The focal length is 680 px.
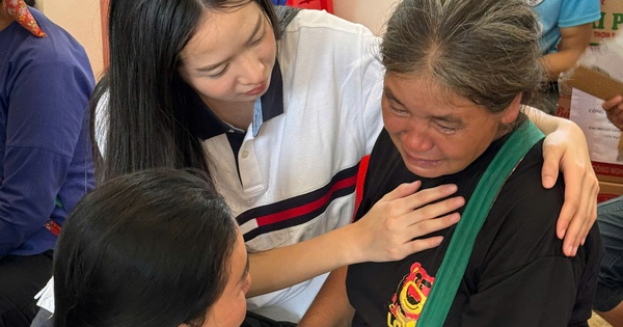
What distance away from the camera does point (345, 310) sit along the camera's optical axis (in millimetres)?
1181

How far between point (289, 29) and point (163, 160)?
1.02 feet

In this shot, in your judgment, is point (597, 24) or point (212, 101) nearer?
point (212, 101)

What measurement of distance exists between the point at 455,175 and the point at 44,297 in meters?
0.73

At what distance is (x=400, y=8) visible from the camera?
0.85 metres

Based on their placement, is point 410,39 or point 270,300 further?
point 270,300

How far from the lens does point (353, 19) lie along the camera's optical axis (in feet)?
8.54

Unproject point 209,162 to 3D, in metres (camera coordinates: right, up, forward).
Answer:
(-0.18, 0.00, 1.16)

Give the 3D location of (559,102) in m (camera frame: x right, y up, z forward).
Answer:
(0.87, 0.22, 2.39)

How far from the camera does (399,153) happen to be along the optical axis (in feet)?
3.38

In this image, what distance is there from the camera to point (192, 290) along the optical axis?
809 millimetres

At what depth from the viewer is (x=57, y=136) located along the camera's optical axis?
5.03 ft

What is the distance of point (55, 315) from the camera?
835mm

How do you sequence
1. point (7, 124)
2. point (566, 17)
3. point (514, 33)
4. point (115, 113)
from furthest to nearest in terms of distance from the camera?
point (566, 17)
point (7, 124)
point (115, 113)
point (514, 33)

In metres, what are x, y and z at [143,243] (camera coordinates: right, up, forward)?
(-0.19, -0.09, 0.77)

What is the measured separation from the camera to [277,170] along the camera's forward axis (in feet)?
3.87

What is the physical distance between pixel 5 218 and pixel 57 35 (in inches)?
17.3

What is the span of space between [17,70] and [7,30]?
0.33ft

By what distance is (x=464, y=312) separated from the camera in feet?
2.80

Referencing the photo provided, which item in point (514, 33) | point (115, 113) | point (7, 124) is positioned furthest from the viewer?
point (7, 124)

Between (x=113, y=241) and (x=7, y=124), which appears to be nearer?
(x=113, y=241)

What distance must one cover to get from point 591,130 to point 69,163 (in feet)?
5.76

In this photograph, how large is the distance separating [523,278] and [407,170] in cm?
28
